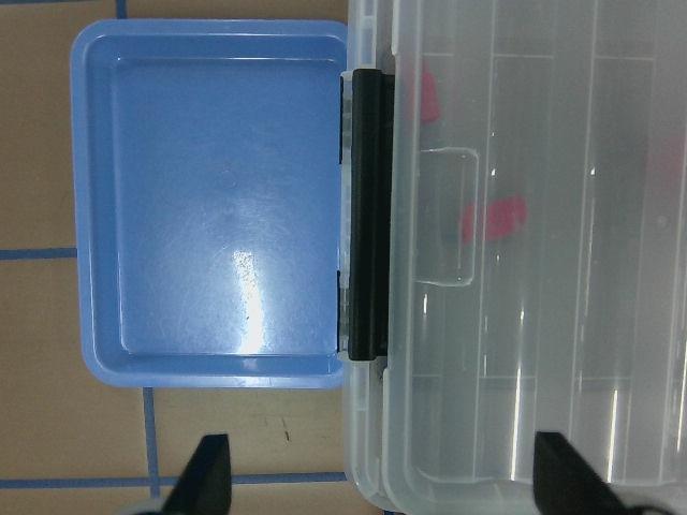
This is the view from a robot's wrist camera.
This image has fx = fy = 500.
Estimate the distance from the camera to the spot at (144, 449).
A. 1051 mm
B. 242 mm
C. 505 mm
C. 505 mm
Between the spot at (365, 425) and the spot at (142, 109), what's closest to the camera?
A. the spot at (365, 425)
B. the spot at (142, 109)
A. the spot at (365, 425)
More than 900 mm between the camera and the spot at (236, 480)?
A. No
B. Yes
A. No
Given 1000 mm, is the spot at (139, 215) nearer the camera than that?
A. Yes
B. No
A. Yes
